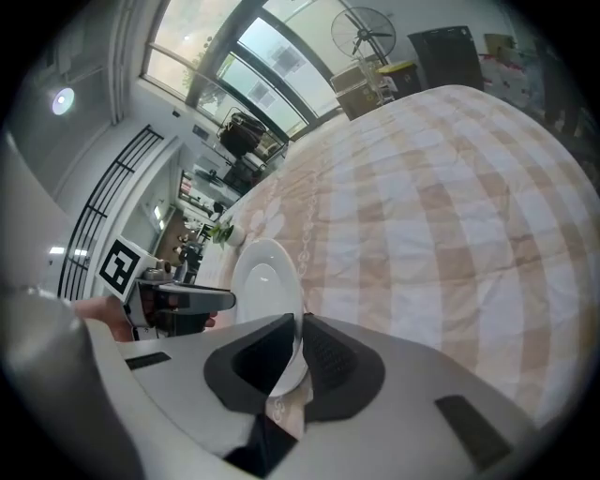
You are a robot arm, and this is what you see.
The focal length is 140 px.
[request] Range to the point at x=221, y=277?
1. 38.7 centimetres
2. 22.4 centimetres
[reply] 1. 38.7 centimetres
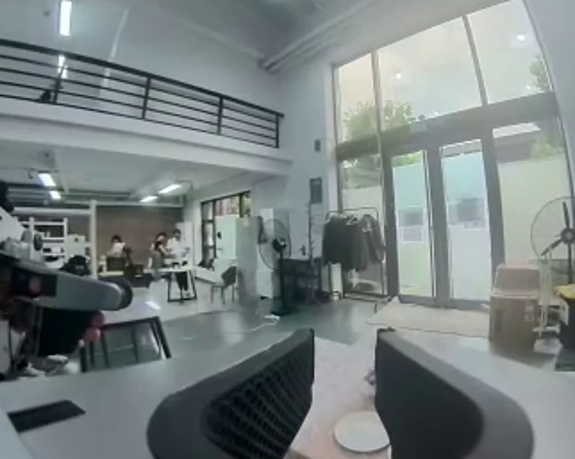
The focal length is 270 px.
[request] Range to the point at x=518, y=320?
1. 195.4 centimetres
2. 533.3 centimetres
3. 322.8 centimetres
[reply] 1. 195.4 centimetres
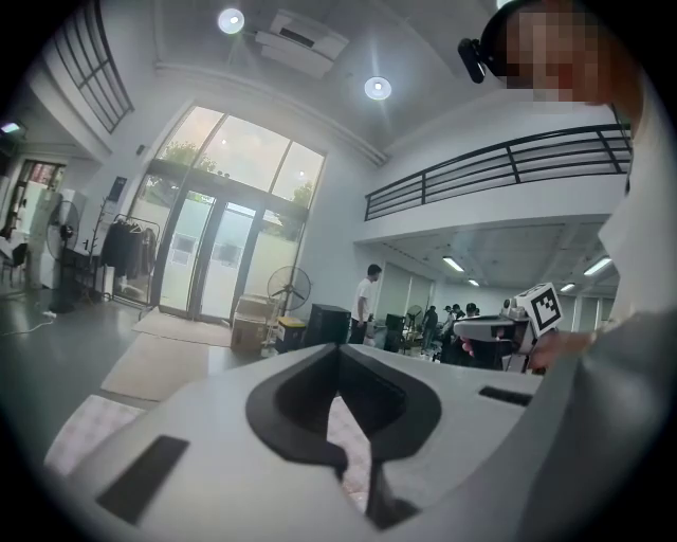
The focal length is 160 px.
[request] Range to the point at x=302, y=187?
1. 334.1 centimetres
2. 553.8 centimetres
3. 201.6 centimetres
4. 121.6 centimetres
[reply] 1. 334.1 centimetres
